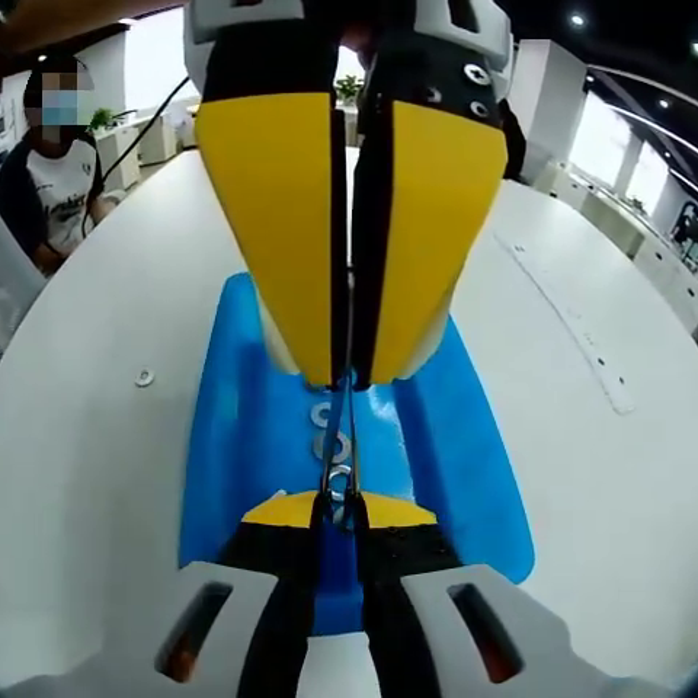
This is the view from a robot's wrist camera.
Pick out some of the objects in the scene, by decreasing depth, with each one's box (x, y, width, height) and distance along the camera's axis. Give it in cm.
1. white cabinet: [137, 118, 39, 48], 262.9 cm
2. white cabinet: [547, 169, 42, 42], 201.5 cm
3. white plastic strip: [494, 237, 141, 177], 23.0 cm
4. metal washer: [310, 401, 22, 28], 16.2 cm
5. blue plastic tray: [179, 273, 355, 361], 15.7 cm
6. metal washer: [313, 432, 39, 32], 15.3 cm

